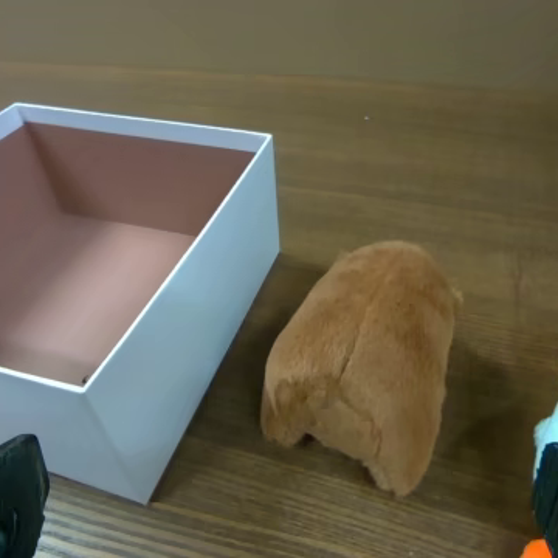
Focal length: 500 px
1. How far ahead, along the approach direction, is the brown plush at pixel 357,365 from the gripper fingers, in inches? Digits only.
3.6
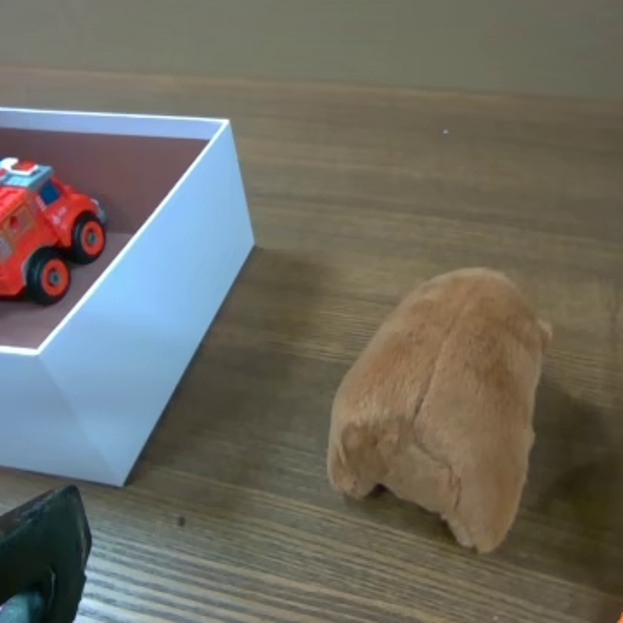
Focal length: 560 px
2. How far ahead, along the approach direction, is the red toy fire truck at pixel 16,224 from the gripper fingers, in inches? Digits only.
9.3
